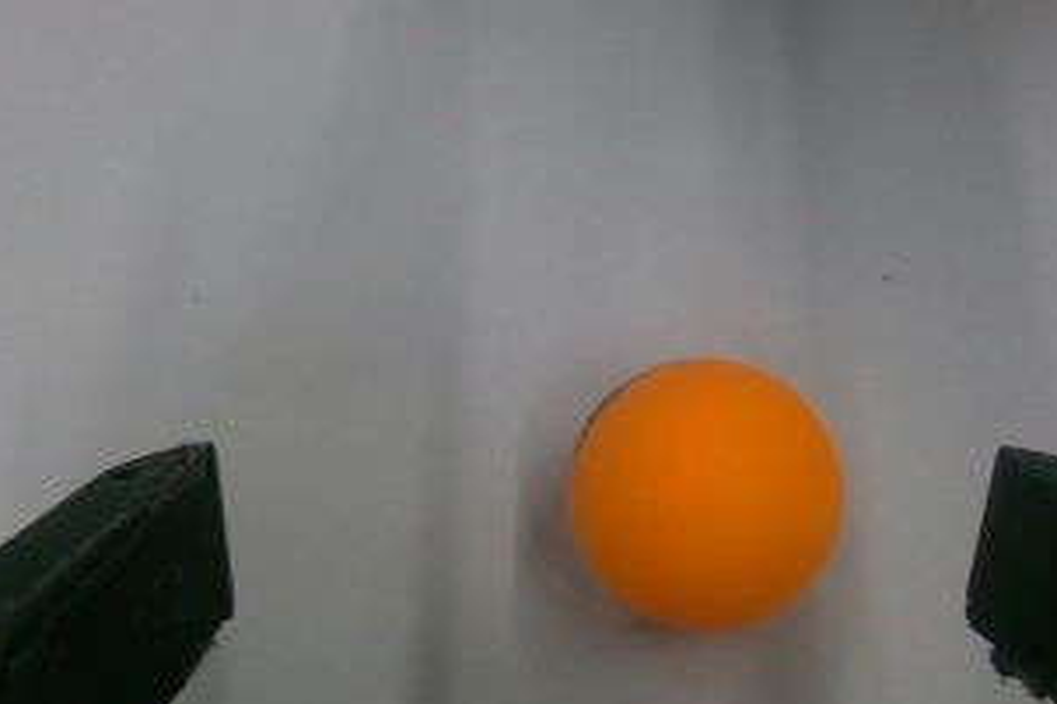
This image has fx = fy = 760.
Query: depth from camera for the orange ball
A) 9.9 cm
B) 17.1 cm
Result: A) 9.9 cm
Query: Determine whether the orange ball is wider than 2 cm.
A) Yes
B) No
Result: A) Yes
